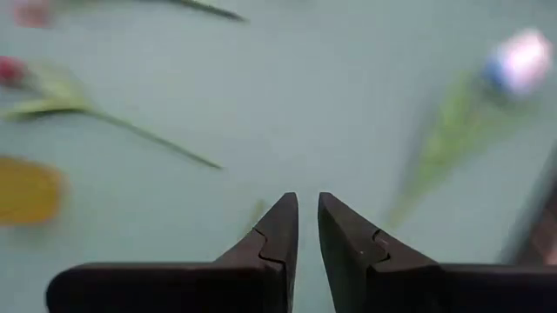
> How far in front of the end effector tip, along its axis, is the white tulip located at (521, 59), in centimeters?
14.7 centimeters
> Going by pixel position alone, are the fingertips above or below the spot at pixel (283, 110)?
below
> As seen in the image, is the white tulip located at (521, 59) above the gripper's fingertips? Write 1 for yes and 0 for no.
1
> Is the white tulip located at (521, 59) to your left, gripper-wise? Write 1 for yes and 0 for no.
0
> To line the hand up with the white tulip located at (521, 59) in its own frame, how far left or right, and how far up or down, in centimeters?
right 18.6 centimeters and up 5.1 centimeters
